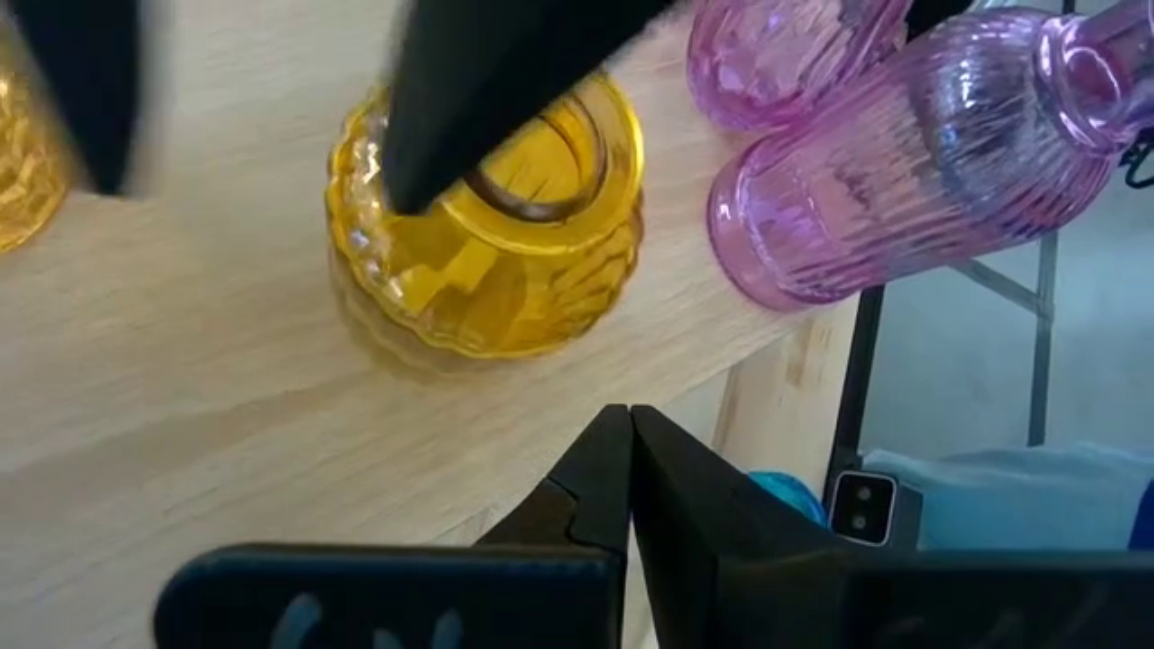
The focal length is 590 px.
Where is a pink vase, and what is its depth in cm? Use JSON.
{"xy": [956, 154], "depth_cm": 14.4}
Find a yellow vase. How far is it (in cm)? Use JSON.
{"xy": [33, 170], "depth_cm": 13.0}
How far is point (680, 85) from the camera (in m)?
0.22
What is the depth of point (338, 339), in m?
0.16
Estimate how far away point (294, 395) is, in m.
0.16
